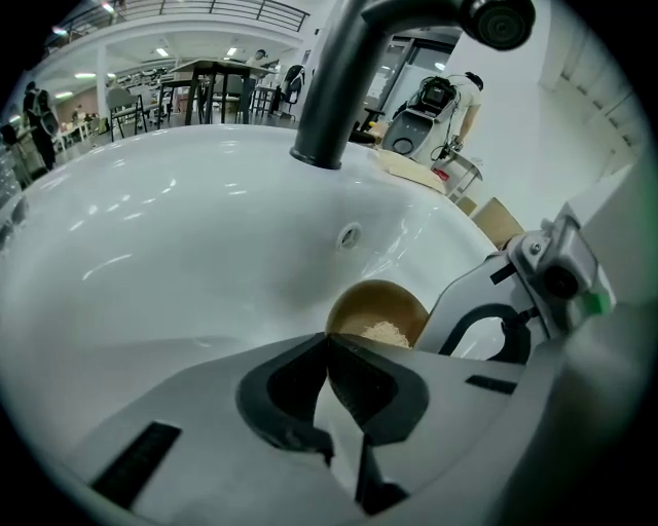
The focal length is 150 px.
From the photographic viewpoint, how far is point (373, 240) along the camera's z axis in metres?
0.146

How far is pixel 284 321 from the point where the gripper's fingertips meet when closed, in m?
0.043

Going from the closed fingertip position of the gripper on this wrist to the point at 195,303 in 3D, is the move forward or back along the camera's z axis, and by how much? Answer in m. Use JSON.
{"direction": "back", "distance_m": 0.038}

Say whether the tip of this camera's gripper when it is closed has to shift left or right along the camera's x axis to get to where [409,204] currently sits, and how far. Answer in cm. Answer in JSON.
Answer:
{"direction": "right", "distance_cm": 9.4}

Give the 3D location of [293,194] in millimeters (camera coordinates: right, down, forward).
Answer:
(-21, -40, 95)

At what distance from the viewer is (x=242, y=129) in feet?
0.334

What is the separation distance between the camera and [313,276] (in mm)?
120

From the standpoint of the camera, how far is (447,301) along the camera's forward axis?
7.9cm

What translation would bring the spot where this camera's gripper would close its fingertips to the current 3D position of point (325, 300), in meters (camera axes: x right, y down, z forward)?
(-0.009, -0.014, 0.028)

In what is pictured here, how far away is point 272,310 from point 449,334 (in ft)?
0.397

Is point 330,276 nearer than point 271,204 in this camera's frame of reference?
No

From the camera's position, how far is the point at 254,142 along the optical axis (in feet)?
0.328

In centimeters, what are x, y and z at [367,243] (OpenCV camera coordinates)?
(3.9, -1.2, 14.2)

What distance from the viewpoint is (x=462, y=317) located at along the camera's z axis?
7.1 cm

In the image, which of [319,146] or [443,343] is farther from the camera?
[319,146]

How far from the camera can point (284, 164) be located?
0.326 ft

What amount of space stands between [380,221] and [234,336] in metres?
0.158

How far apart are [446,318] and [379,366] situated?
0.053m

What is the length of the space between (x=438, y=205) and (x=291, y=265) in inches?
9.27

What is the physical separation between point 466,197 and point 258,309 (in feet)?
6.656

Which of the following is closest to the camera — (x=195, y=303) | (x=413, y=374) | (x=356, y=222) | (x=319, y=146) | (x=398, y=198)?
(x=413, y=374)

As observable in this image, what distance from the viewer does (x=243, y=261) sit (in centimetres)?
8.5

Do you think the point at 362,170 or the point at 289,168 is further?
the point at 362,170

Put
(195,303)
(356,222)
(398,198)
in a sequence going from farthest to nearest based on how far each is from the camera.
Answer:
(398,198), (356,222), (195,303)

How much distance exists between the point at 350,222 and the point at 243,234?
0.078 meters

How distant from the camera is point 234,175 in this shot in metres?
0.081

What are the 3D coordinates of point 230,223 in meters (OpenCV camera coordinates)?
(-0.052, -0.018, 0.076)
